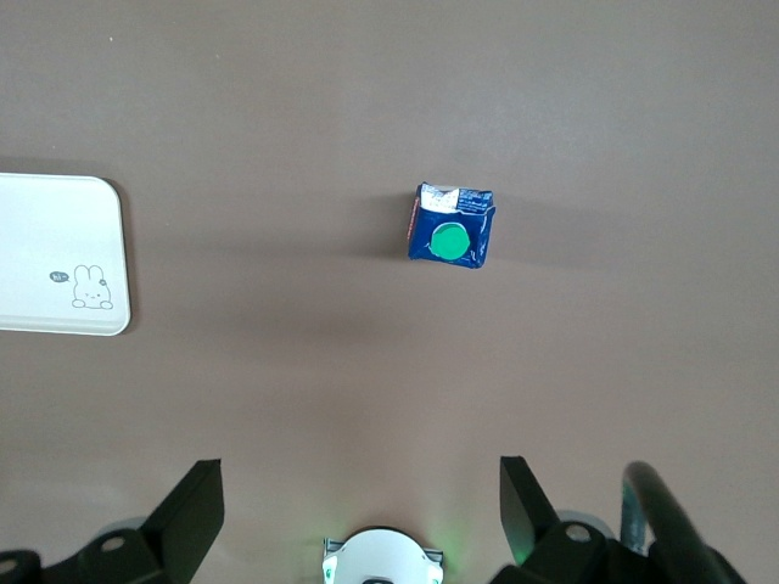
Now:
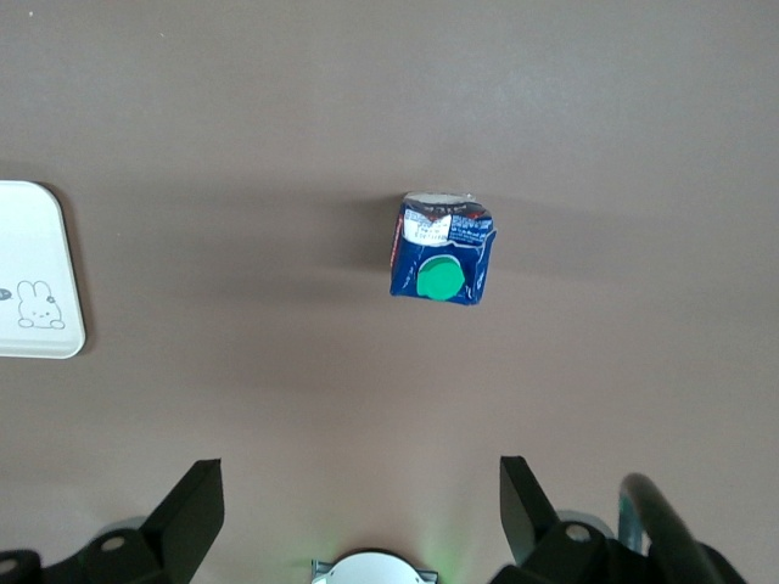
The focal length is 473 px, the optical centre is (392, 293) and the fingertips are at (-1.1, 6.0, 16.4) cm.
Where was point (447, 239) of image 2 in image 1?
[455, 208]
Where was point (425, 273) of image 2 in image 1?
[438, 235]
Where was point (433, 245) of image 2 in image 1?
[445, 212]
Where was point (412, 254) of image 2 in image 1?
[427, 220]
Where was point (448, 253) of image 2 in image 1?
[456, 221]
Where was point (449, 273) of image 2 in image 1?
[457, 236]
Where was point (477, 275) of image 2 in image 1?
[480, 243]
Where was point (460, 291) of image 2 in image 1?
[466, 254]
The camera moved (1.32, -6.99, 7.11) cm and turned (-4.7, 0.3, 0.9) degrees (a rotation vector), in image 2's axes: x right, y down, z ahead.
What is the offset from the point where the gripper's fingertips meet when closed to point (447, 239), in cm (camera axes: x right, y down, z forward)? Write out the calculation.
Match in image 1: (455, 208)
Lens distortion: small
Corrected for the turn = (455, 208) rotated by (4.7, -0.3, -0.9) degrees = (452, 166)
Shift in y = 166 - 239 = -73 px
Pixels from centre = 166 - 293 = -127 px
Depth = (focal length * move down - pixels from centre * move ahead) / shift = (473 * (-6.99) - (-127) * 7.11) / (-73) = (-3306.27 - (-902.97)) / (-73) = -2403.3 / (-73) = 32.9 cm
Right of the camera = (x - centre x) * depth / focal length = (447 - 392) * 32.9 / 473 = 3.8 cm
Down from the camera = (y - centre y) * depth / focal length = (239 - 293) * 32.9 / 473 = -3.8 cm
Offset = (right, down, depth) - fingertips = (3.8, -3.8, 32.9) - (-1.1, 6.0, 16.4) = (4.9, -9.8, 16.5) cm
Would the fingertips close on that exact spot? no
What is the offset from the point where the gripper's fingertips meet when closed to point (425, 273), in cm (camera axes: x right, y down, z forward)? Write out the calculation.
Match in image 1: (438, 235)
Lens distortion: small
Corrected for the turn = (438, 235) rotated by (4.7, -0.3, -0.9) degrees = (435, 194)
Shift in y = 194 - 273 = -79 px
Pixels from centre = 194 - 293 = -99 px
Depth = (focal length * move down - pixels from centre * move ahead) / shift = (473 * (-6.99) - (-99) * 7.11) / (-79) = (-3306.27 - (-703.89)) / (-79) = -2602.38 / (-79) = 32.9 cm
Right of the camera = (x - centre x) * depth / focal length = (425 - 392) * 32.9 / 473 = 2.3 cm
Down from the camera = (y - centre y) * depth / focal length = (273 - 293) * 32.9 / 473 = -1.4 cm
Offset = (right, down, depth) - fingertips = (2.3, -1.4, 32.9) - (-1.1, 6.0, 16.4) = (3.4, -7.4, 16.5) cm
Would the fingertips close on that exact spot? no
